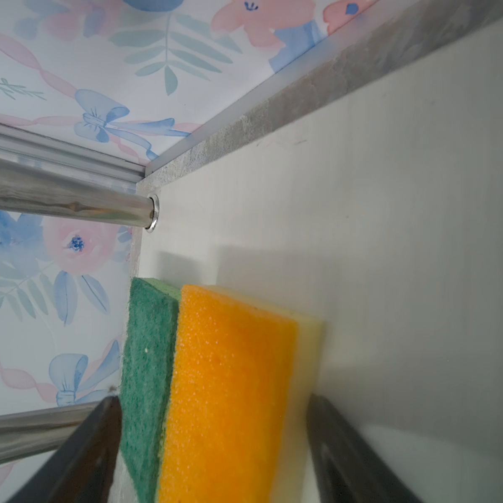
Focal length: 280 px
- sensor-to-yellow sponge near [247, 346] distance: 96mm
- the dark green sponge near [147, 369] ahead of fingertips along the approach axis: 64mm
- the yellow sponge near [247, 346] lateral position vs fingertips: 13mm right
- the dark green sponge near [147, 369] side relative to gripper (left/right): left
